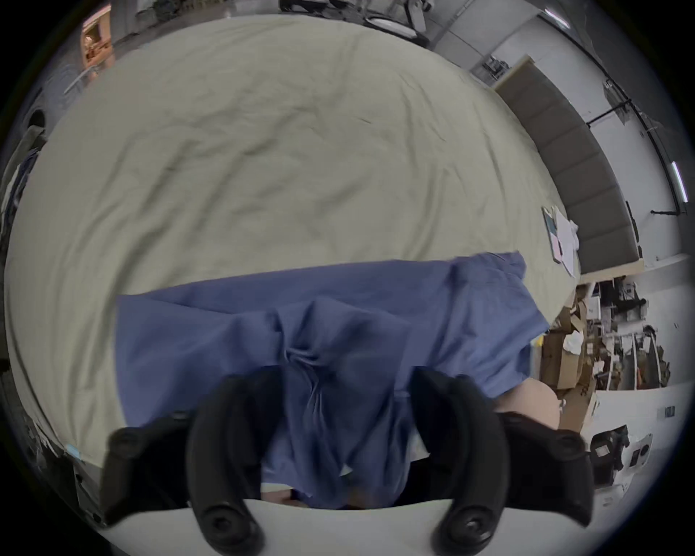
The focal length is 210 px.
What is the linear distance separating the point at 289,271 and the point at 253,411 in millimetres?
102

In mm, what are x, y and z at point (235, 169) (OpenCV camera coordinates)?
(-104, -101, 154)

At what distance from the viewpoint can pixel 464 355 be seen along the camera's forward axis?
175 millimetres

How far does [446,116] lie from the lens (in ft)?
0.968

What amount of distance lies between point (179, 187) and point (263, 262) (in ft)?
0.375

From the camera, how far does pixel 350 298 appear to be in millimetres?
157

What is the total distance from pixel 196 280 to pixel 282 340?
0.273 ft

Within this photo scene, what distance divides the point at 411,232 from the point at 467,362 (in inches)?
5.76

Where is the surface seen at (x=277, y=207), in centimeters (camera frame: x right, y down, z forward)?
(-6.0, -6.1, 16.2)

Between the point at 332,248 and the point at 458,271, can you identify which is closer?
the point at 332,248

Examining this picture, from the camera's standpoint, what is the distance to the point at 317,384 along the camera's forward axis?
0.428 ft

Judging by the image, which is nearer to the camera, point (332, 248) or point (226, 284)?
point (226, 284)

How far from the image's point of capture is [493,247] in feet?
0.825

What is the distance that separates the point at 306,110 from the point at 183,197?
0.172 meters

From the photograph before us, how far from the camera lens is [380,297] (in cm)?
16.5

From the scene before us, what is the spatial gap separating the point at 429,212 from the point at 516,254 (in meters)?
0.177

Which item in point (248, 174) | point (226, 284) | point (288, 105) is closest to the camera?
point (226, 284)

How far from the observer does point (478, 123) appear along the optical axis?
0.351 metres

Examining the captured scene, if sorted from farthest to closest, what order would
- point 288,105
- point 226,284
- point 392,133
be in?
point 392,133 > point 288,105 > point 226,284

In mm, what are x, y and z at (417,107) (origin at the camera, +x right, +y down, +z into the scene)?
(123, -303, 267)

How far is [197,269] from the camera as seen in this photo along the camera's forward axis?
133mm

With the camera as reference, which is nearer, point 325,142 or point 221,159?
point 221,159

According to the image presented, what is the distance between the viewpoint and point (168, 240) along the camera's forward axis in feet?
0.416
